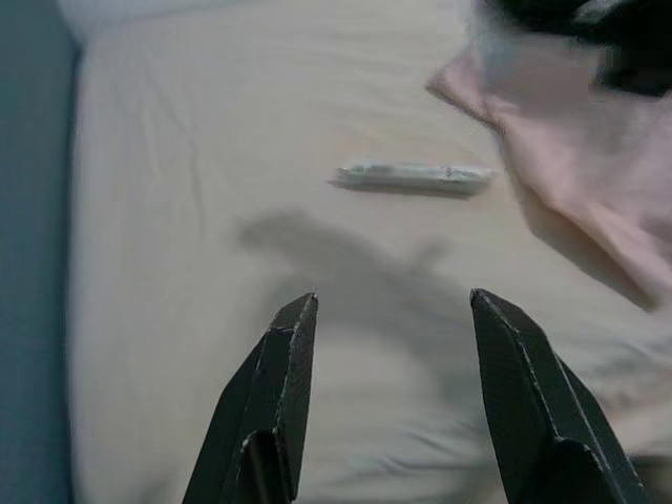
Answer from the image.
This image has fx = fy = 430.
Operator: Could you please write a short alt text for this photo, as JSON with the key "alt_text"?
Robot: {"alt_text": "Two dark gripper fingers reach over a pale sheet towards a slim, light-coloured object, with a cloth at the right."}
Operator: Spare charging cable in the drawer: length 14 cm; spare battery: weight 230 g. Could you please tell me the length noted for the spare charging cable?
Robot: The spare charging cable is noted as 14 cm long.
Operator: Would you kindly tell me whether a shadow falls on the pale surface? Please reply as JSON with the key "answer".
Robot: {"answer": "yes"}
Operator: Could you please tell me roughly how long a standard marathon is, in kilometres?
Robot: About 42.2 km
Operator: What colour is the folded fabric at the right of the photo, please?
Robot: Pale pink
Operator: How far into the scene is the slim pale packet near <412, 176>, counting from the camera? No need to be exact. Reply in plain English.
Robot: The slim pale packet near <412, 176> sits about 41 cm away.
